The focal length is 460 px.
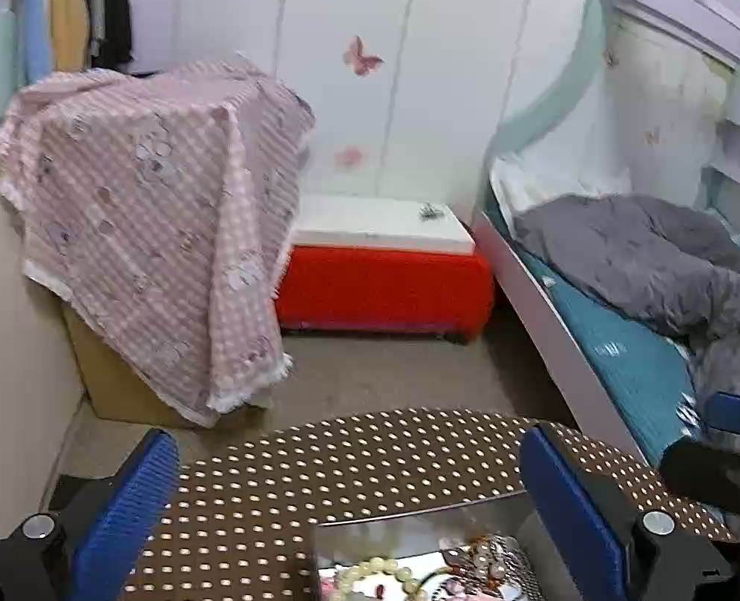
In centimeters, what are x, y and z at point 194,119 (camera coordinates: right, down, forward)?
(-30.0, -31.5, 70.7)

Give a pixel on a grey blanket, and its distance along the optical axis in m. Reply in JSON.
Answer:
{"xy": [665, 270], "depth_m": 1.057}

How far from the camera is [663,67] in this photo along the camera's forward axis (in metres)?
1.381

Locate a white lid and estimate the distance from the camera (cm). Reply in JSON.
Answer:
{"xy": [373, 223], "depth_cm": 141.9}

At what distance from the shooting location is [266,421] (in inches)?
47.26

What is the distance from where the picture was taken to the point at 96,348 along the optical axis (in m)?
0.948

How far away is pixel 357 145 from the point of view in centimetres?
149.6

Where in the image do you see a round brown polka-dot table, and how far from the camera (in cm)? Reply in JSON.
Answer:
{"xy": [227, 559], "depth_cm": 23.7}

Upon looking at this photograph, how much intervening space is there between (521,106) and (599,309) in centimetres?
80.6

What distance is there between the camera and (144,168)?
2.412ft

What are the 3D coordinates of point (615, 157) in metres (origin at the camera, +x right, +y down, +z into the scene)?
(0.990, -0.572, 1.591)

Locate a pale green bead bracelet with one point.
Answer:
[346,589]

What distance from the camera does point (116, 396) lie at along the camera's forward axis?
1034 millimetres

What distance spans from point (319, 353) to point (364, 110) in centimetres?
81.3

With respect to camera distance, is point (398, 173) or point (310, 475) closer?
point (310, 475)

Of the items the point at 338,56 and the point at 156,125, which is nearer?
the point at 156,125

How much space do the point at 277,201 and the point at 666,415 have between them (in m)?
1.082

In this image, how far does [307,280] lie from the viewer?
4.435 feet

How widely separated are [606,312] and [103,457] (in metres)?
1.353

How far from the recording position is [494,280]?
152.1 cm
